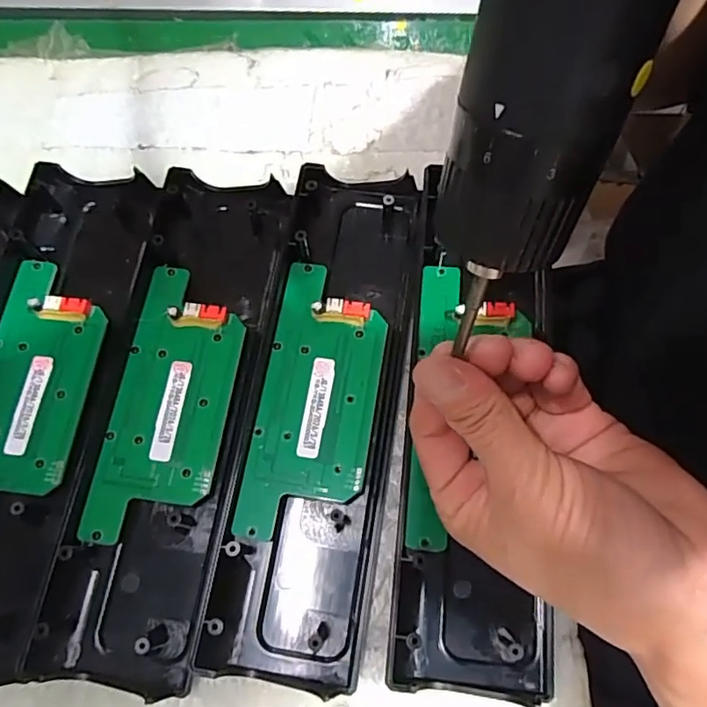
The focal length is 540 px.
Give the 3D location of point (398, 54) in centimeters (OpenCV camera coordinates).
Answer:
(2.8, -18.4, 34.8)

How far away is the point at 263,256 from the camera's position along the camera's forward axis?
0.296m

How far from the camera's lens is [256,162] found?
0.321 meters

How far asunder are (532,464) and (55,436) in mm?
217

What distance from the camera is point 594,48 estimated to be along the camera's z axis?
3.84 inches

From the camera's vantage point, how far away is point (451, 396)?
16.3 centimetres

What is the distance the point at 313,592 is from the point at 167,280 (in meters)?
0.170

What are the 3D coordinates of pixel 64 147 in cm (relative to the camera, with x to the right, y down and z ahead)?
(-16.9, -11.9, 32.6)

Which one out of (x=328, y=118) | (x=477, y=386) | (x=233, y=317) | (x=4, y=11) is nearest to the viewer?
(x=477, y=386)

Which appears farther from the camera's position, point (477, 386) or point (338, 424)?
point (338, 424)

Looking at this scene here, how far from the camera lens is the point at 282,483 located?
24.3 centimetres

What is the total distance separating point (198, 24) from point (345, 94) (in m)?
0.120

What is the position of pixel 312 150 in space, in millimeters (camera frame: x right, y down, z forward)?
(-24, -117, 323)

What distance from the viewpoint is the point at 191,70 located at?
1.127 ft

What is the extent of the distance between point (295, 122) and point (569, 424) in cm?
23.9

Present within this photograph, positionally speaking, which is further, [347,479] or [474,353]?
[347,479]

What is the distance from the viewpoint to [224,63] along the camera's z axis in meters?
0.348

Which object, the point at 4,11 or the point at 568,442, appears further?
the point at 4,11

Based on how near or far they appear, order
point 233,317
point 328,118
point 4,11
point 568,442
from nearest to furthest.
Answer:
point 568,442
point 233,317
point 328,118
point 4,11

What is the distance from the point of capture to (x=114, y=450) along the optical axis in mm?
252

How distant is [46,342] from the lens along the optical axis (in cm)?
27.3

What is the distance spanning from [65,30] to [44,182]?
0.137 m

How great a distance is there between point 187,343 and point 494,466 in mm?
169
